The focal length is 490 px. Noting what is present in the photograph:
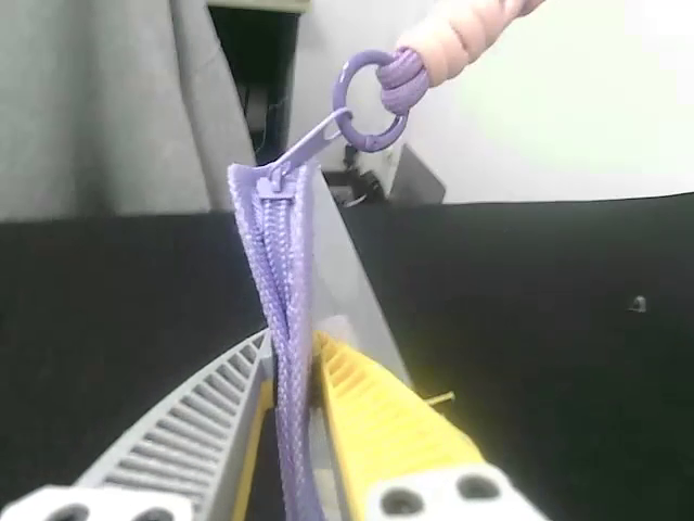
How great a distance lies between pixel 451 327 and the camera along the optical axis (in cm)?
40.1

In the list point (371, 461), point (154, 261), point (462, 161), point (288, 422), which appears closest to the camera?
point (371, 461)

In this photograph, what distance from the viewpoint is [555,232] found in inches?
20.97

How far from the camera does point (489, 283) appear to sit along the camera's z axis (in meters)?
0.452

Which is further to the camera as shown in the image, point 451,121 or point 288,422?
point 451,121

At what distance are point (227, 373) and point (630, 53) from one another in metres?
0.971

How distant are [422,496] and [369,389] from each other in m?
0.035

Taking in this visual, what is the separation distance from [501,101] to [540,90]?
0.135m

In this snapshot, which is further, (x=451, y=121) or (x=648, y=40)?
(x=451, y=121)

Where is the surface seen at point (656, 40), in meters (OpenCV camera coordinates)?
(0.517, -0.343, 0.792)

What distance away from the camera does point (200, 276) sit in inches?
16.30

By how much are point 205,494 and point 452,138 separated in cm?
142.0

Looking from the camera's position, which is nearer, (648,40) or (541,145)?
(648,40)

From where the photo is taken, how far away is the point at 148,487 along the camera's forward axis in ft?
0.256

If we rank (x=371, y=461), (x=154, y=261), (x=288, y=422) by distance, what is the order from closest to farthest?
1. (x=371, y=461)
2. (x=288, y=422)
3. (x=154, y=261)

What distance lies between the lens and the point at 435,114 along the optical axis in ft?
4.871

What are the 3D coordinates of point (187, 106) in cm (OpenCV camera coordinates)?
(-15.1, -15.0, 50.3)

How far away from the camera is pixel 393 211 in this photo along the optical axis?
0.529 meters

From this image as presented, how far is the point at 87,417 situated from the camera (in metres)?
0.297

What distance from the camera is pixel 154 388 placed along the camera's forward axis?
0.320 m

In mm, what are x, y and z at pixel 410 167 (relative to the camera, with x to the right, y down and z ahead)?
(253, -292, 1669)

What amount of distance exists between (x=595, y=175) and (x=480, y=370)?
710mm

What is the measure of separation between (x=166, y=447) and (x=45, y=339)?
307mm
